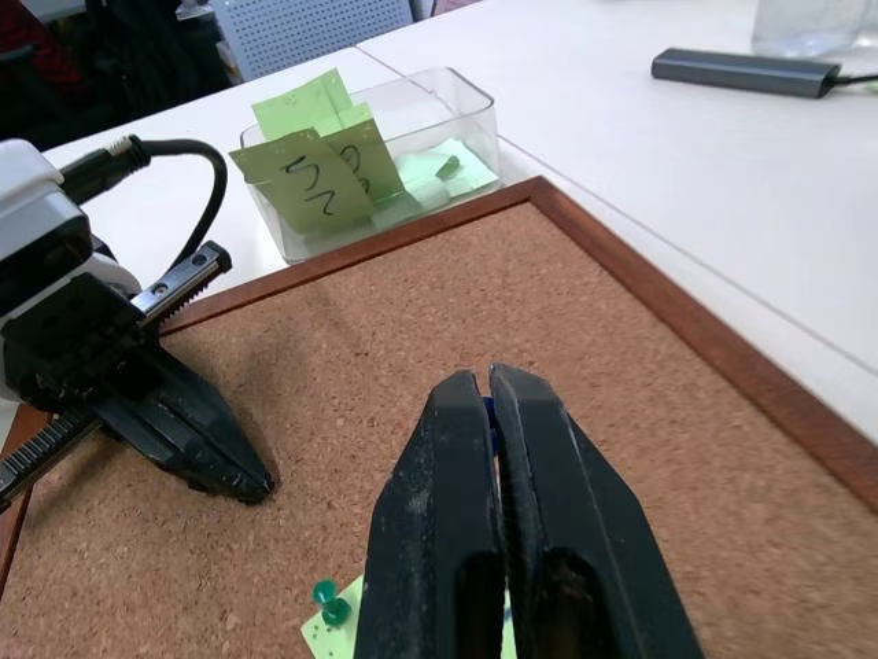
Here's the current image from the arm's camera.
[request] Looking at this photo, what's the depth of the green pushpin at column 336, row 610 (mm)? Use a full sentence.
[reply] From the viewpoint of this photo, the green pushpin at column 336, row 610 is 151 mm away.
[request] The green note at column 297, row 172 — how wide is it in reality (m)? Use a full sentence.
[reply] Measured across, the green note at column 297, row 172 comes to 0.066 m.
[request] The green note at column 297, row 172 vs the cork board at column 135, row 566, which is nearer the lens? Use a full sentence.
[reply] Looking at the green note at column 297, row 172 and the cork board at column 135, row 566, the camera sits closer to the cork board.
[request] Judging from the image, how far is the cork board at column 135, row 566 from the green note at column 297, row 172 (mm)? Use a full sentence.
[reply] The vector from the cork board at column 135, row 566 to the green note at column 297, row 172 has a length of 203 mm.
